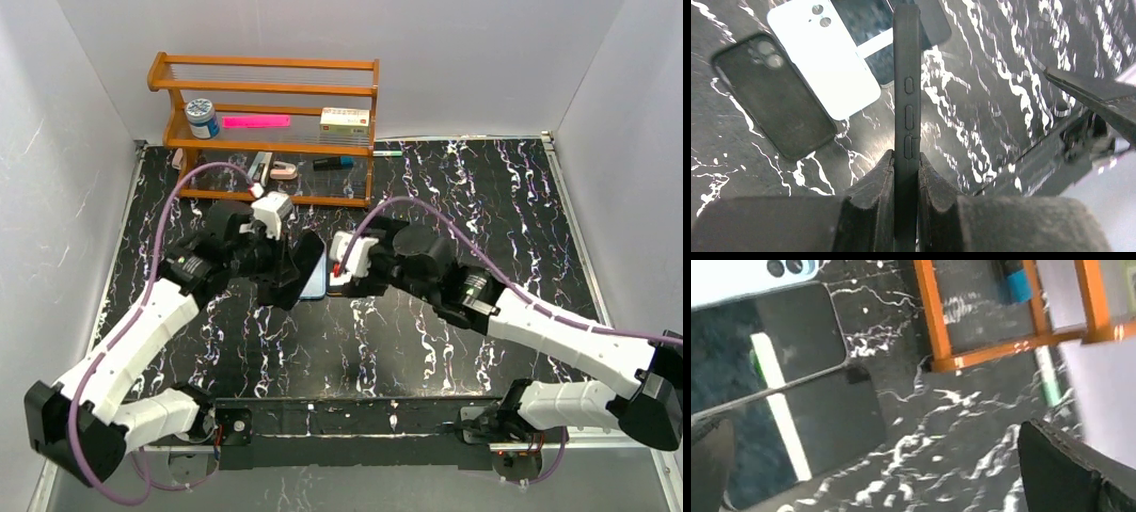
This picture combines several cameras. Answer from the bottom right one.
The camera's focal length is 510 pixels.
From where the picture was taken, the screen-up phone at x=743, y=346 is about 0.356 m away.
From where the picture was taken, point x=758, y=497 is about 0.360 m away.
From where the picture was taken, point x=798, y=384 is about 0.386 m away.
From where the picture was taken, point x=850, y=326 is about 0.430 m away.
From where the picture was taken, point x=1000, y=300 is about 0.563 m away.
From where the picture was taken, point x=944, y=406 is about 0.498 m away.
